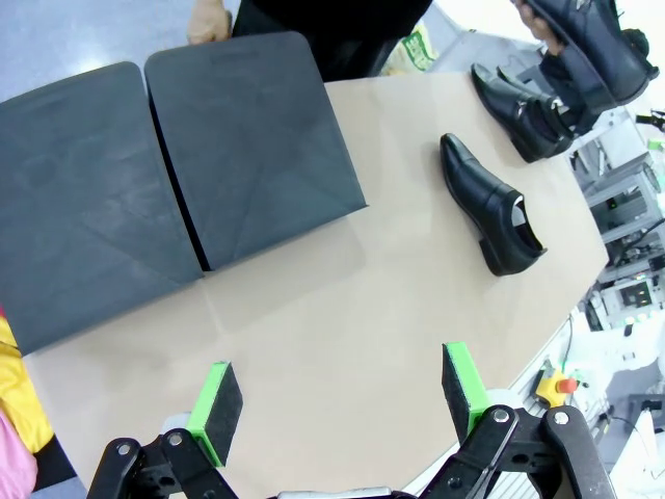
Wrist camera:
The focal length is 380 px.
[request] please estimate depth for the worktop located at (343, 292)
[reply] Approximately 496mm
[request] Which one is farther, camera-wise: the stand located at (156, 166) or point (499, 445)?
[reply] The stand located at (156, 166)
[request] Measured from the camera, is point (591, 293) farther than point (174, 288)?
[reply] Yes
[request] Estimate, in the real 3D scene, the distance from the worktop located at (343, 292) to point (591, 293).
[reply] Approximately 2560mm
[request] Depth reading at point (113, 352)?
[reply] Approximately 358mm
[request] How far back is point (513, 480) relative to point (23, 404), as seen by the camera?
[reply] Approximately 130mm
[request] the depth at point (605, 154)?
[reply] Approximately 2618mm
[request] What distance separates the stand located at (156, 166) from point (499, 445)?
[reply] Approximately 370mm
